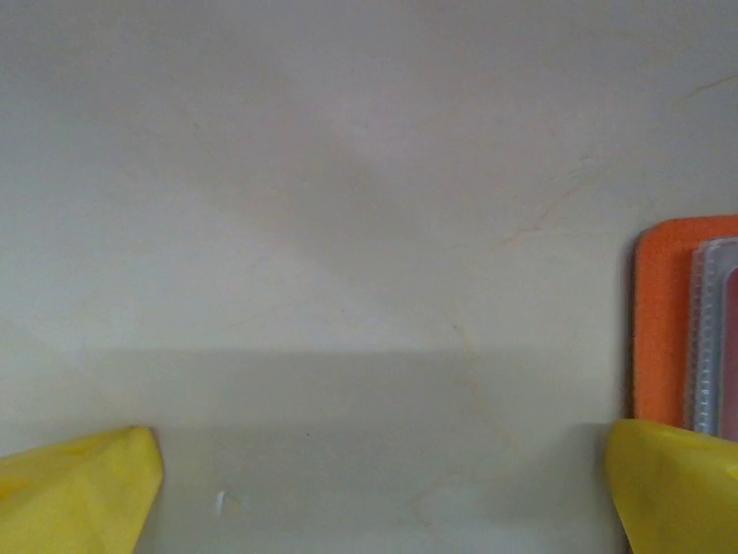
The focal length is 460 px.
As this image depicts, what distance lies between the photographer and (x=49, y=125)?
0.084 m

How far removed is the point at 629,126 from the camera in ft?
0.289

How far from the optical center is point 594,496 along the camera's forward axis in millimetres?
98

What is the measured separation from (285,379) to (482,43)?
7.6 cm

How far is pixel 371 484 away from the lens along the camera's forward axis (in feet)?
0.315

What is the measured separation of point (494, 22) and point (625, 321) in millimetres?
65

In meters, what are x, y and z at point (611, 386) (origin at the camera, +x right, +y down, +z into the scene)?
(0.051, 0.023, 0.095)

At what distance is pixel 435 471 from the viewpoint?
0.096 meters

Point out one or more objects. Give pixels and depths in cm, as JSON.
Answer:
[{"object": "table", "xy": [346, 427], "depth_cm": 9.4}, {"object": "card holder", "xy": [663, 335], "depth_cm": 9.3}]

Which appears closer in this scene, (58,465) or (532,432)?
(58,465)

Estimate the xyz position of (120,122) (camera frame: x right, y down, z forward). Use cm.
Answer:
(-4.7, -2.9, 8.4)

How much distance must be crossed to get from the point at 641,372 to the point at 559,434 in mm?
21

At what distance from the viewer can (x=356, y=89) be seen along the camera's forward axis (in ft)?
0.280

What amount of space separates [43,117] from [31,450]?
60mm

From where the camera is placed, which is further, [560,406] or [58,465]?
[560,406]

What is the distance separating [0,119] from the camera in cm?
8.4

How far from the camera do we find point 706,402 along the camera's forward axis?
95mm
